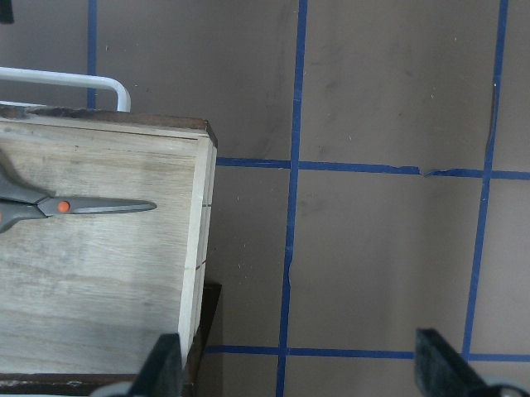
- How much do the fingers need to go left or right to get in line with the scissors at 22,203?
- Maybe 235mm to the left.
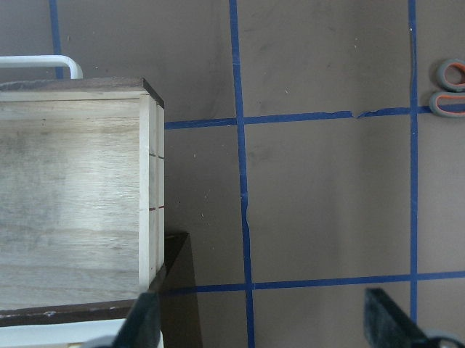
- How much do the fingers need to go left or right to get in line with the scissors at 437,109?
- Maybe 255mm to the right.
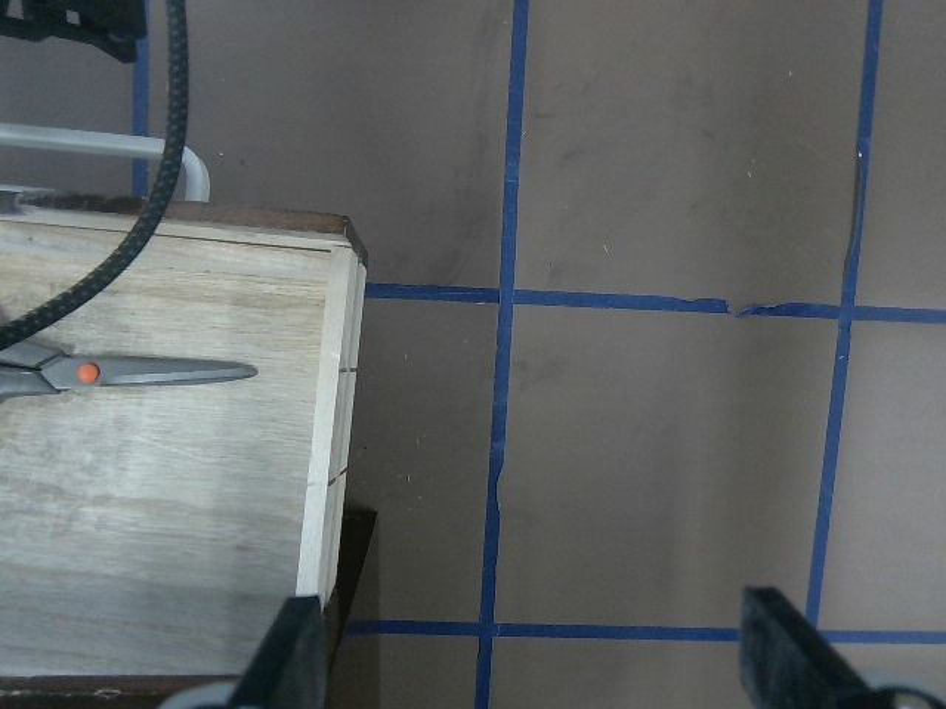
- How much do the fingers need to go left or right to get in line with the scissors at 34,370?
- Maybe 234mm to the left.
